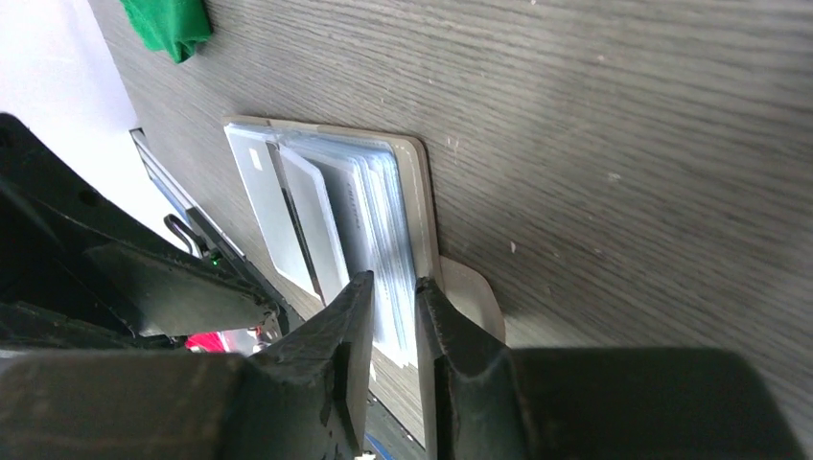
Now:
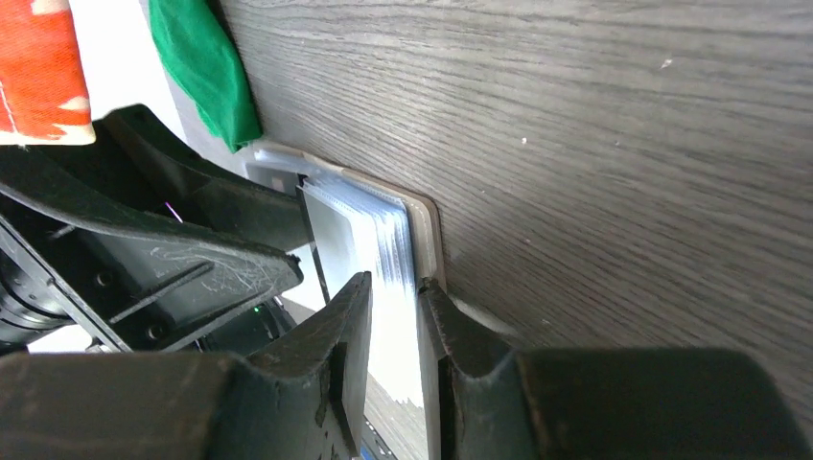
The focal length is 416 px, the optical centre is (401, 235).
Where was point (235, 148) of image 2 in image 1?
[179, 49]
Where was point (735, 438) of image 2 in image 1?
on the gripper
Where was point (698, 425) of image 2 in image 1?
on the gripper
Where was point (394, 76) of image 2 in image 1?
out of view
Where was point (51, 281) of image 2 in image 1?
out of view
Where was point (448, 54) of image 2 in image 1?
out of view
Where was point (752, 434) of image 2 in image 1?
on the gripper
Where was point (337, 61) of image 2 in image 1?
out of view
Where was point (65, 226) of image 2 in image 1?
out of view
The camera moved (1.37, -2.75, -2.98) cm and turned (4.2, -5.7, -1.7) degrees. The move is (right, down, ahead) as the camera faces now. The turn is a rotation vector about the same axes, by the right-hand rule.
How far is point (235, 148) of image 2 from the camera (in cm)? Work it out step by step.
Match in image 1: (179, 49)
Lens distortion: small
With the camera's turn undone = (179, 49) rotated by (-4.2, 5.7, 1.7) degrees = (240, 86)
Shift in y = 86 - 148 = -62 px
Pixels from centre = 86 - 235 = -149 px
Depth = (focal length · move down - pixels from centre · move ahead) / shift = (416 · (-2.75) - (-149) · (-2.98)) / (-62) = (-1144 - 444.02) / (-62) = -1588.02 / (-62) = 25.6 cm
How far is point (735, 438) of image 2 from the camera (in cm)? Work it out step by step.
Match in image 1: it moves with the camera, so can't triangulate
Estimated depth ≈ 3.0 cm
